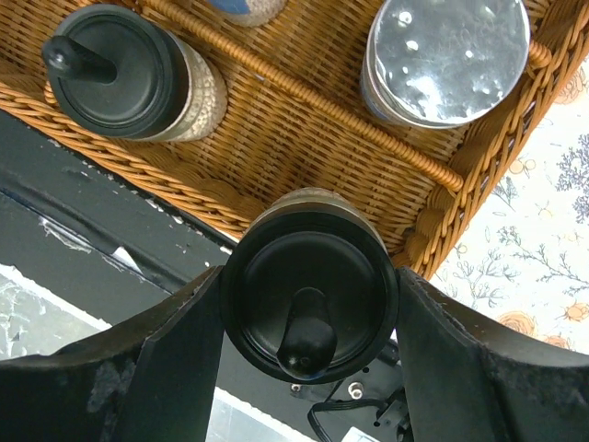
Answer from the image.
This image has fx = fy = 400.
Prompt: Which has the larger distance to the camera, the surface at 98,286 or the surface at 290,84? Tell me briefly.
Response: The surface at 98,286 is deeper.

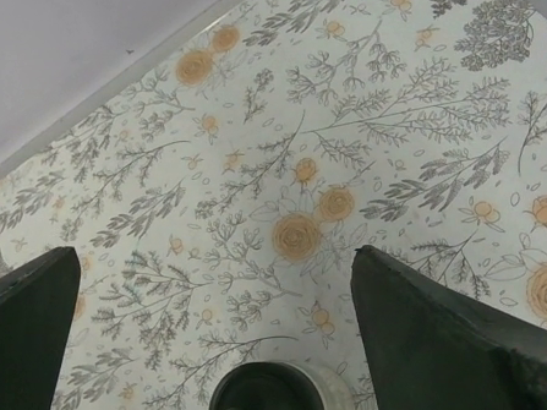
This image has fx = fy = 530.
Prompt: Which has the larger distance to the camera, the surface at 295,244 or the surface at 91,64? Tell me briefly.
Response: The surface at 91,64 is deeper.

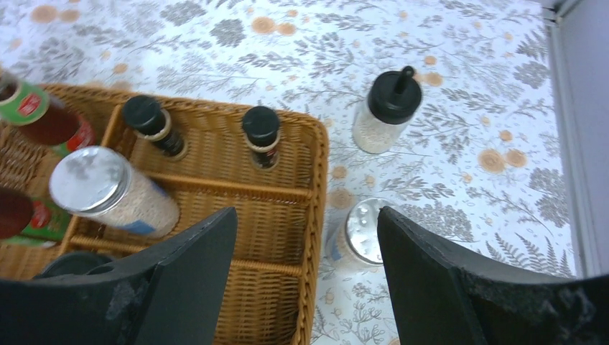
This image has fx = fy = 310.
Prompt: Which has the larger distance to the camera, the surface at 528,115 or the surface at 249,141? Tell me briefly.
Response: The surface at 528,115 is deeper.

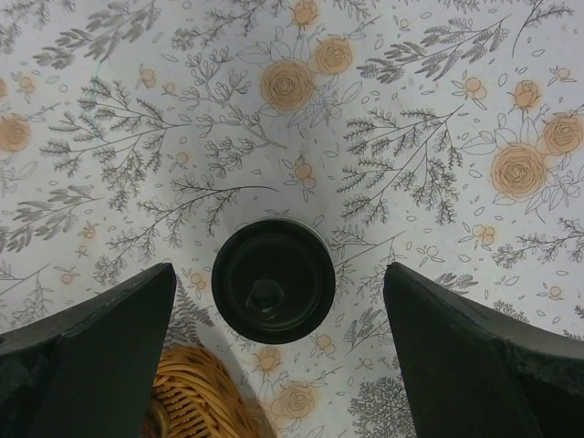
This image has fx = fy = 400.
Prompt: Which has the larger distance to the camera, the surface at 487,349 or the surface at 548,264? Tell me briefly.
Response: The surface at 548,264 is deeper.

